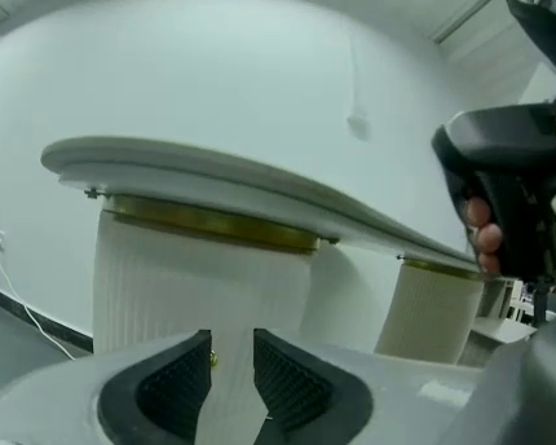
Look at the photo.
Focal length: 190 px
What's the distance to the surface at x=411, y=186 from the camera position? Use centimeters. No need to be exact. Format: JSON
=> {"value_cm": 95}
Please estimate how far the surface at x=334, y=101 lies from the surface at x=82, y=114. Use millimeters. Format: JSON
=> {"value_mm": 1193}
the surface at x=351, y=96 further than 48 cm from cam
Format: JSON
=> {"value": true}
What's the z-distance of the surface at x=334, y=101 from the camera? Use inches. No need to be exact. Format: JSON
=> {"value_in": 33}
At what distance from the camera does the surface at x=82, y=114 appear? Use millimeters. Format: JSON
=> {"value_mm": 572}
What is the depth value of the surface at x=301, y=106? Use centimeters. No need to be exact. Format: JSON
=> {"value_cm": 81}
